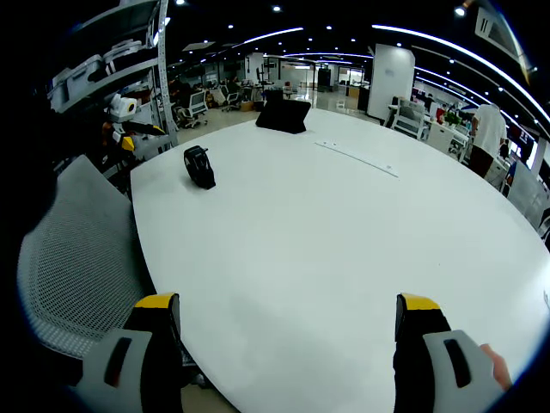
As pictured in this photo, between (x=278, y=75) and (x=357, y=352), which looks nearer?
(x=357, y=352)

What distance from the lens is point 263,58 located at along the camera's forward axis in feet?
14.351

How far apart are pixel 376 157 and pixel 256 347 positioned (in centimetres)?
60.0

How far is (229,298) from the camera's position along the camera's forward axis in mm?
210

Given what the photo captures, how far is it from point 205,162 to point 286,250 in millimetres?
271

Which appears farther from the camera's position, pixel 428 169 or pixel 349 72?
pixel 349 72

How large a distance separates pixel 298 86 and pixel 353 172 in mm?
5906

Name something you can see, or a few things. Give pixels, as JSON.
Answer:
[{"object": "mesh chair", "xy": [73, 258]}]

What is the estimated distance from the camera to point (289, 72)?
15.345 ft

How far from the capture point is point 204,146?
60.3cm

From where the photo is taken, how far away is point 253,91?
396.3 centimetres

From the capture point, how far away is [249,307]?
20.2cm

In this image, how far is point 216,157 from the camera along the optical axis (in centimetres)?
51.8

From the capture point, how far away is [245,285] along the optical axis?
0.740ft

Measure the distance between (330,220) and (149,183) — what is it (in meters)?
0.501

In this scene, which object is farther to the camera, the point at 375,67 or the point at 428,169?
the point at 375,67

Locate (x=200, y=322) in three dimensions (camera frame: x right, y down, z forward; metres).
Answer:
(-0.102, 0.139, 0.181)

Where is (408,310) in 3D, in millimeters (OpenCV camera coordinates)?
(69, 54, 71)
